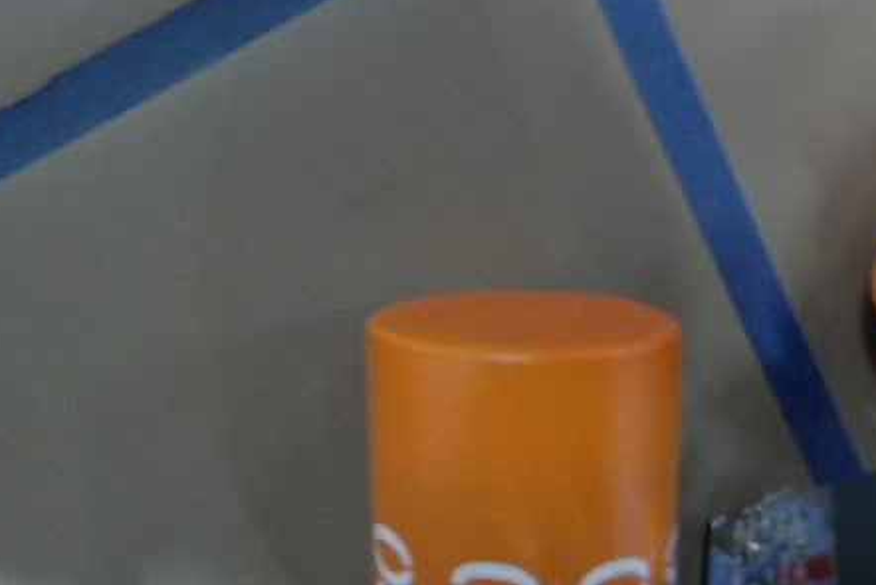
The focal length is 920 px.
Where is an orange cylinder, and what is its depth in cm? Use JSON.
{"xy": [524, 409], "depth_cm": 11.9}
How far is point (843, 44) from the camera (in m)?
0.16
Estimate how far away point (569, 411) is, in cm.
11.9
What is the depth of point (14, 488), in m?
0.15
